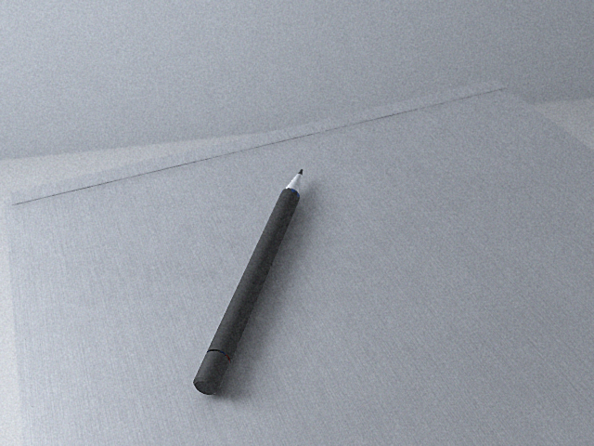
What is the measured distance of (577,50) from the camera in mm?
2860

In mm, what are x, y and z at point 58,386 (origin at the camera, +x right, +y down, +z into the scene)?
(-88, 60, 235)

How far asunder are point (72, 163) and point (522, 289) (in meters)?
2.68

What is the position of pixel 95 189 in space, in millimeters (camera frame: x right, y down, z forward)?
(-104, -17, 329)

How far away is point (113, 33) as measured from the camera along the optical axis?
2.48 m

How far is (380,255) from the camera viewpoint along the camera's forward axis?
0.28 meters

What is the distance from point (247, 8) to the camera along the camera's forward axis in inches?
98.43

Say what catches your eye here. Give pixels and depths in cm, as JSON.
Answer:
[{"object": "pen", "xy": [247, 293], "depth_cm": 25.6}]

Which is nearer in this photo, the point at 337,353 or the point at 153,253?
the point at 337,353

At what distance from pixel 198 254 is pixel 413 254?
0.317 ft

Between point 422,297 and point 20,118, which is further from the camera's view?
point 20,118

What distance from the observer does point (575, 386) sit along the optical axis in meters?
0.23

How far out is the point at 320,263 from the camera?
11.10 inches

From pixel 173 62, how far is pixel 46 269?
2.43 meters

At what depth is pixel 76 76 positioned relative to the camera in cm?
256.1

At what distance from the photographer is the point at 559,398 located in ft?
0.74

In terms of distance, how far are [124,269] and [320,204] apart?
98 mm

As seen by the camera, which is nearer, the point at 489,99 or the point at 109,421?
the point at 109,421
